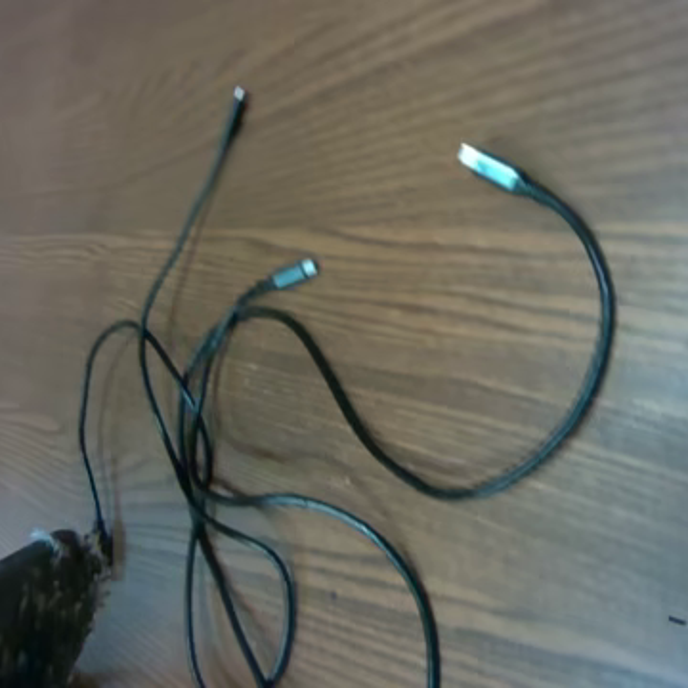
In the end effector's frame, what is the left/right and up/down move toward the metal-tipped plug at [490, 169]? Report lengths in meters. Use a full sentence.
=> The sideways and vertical offset from the gripper's axis to the metal-tipped plug at [490, 169] is 0.033m to the right and 0.027m up.
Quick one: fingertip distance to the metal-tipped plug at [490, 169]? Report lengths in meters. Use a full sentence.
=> The distance separating the metal-tipped plug at [490, 169] from the fingertips is 0.212m.
